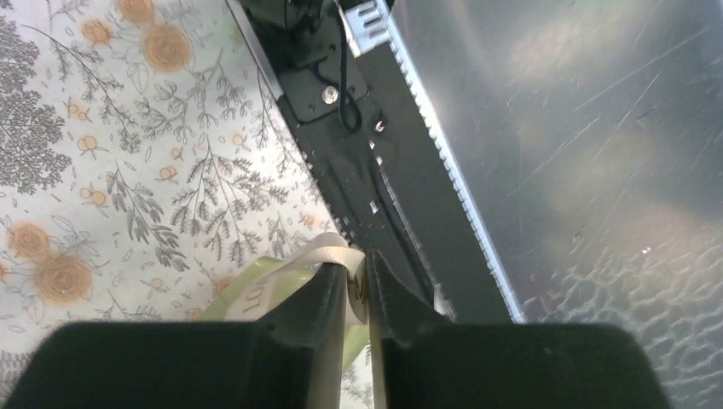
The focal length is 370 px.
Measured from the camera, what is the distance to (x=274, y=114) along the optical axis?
330 millimetres

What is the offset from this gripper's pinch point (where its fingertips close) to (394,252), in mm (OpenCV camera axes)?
(32, 24, 203)

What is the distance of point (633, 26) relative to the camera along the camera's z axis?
0.374 meters

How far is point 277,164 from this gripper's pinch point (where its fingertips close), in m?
0.208

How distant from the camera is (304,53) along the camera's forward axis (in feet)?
1.056

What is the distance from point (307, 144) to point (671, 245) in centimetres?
40.8

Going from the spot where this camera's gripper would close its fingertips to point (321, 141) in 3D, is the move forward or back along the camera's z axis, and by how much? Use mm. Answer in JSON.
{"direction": "forward", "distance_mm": 188}

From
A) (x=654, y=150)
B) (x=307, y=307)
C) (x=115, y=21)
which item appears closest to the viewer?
(x=307, y=307)

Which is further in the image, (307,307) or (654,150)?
(654,150)

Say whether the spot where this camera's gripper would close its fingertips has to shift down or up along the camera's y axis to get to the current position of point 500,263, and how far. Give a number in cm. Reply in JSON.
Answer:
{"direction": "down", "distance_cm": 3.7}

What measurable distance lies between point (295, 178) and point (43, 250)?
223mm

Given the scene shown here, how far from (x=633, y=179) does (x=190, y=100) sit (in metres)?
0.449

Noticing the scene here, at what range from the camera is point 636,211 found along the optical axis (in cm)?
38.9

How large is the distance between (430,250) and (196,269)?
219 mm

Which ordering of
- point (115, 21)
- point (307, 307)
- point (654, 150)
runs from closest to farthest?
point (307, 307) → point (115, 21) → point (654, 150)

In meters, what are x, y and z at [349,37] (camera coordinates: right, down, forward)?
(-0.012, -0.156, 0.334)

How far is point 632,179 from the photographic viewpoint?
1.265 feet

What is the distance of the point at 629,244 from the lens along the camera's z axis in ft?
1.281

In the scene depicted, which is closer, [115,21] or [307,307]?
[307,307]

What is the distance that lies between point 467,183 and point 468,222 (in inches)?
1.52

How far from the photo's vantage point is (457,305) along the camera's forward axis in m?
0.365

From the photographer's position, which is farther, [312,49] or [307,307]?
[312,49]

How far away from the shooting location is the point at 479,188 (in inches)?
14.20

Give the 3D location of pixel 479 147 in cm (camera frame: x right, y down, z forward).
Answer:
(11.4, -5.9, 35.8)

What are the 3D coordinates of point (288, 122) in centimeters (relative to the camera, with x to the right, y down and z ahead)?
(-6.8, -7.8, 33.2)

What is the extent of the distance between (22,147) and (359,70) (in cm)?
29.2

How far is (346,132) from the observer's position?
0.339m
